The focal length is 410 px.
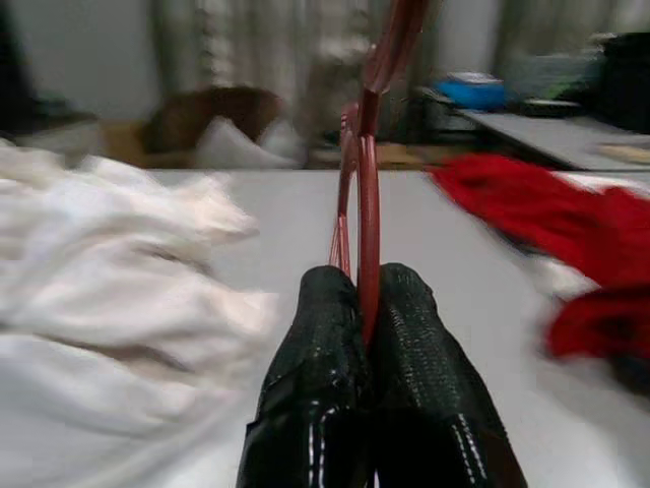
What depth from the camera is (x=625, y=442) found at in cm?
24.0

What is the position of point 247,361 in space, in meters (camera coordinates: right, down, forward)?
(-0.055, 0.085, 0.288)

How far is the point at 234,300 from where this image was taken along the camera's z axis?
0.335 meters

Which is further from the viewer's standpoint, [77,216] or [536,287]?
[536,287]

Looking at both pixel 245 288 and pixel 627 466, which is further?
pixel 245 288

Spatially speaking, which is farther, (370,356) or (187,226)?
(187,226)

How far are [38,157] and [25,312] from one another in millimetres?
175

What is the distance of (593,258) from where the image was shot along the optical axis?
374 mm

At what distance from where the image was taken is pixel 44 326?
0.226 meters

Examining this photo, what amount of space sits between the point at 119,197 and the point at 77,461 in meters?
0.178

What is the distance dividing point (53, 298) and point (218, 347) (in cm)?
10.1

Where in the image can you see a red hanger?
(366, 193)

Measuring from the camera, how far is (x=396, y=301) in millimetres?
77

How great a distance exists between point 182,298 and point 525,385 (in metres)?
0.242

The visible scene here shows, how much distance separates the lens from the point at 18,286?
0.264 m

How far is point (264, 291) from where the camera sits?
1.266ft

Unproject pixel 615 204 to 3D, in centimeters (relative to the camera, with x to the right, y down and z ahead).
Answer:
(28.2, -3.5, 39.5)

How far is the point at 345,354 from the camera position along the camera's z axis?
0.206ft
